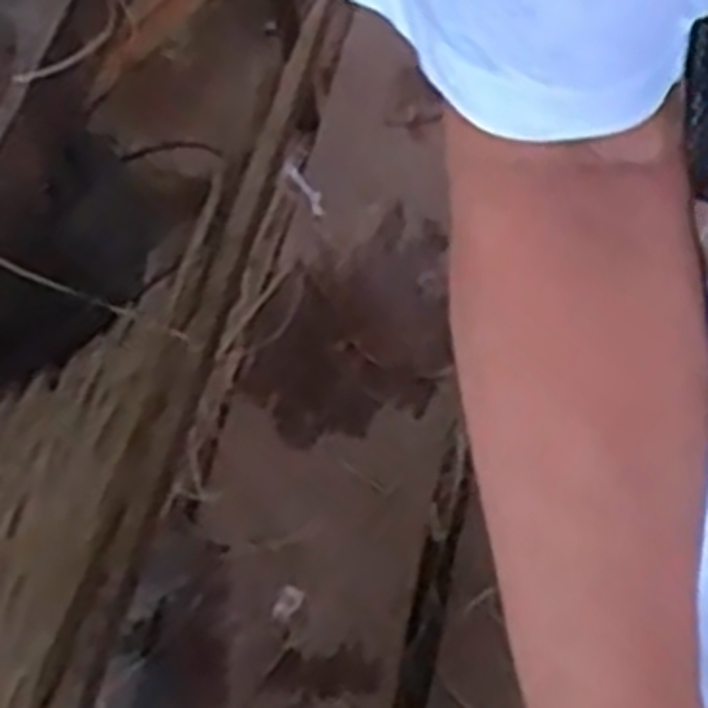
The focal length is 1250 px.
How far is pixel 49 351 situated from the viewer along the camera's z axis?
139.6 cm

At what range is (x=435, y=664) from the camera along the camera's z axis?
1277 millimetres

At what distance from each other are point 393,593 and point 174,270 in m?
0.438

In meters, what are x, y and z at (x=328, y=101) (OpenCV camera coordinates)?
(-0.034, -0.327, 1.604)

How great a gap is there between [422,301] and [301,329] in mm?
139

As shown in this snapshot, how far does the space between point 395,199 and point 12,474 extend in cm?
51.7

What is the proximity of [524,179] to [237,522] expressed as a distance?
3.391ft

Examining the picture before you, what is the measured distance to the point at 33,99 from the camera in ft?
2.617

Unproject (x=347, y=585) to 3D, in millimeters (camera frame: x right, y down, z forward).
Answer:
(-2, 226, 1302)

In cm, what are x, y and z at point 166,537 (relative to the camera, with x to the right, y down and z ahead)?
(-18.4, 18.1, 134.8)

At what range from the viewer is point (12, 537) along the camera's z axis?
128.9 cm

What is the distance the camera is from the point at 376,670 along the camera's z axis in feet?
4.108

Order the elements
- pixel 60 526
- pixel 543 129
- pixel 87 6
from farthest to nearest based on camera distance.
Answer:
pixel 60 526, pixel 87 6, pixel 543 129

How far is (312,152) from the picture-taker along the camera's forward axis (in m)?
1.578

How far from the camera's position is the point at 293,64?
1.428m

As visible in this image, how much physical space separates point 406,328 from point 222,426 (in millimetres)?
224

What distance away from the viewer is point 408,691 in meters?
1.270

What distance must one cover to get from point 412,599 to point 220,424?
0.282 m

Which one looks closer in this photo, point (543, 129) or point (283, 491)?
point (543, 129)

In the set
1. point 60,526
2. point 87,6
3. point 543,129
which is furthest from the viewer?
point 60,526

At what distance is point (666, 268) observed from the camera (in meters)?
0.364

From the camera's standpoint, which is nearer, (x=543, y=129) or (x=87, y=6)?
(x=543, y=129)
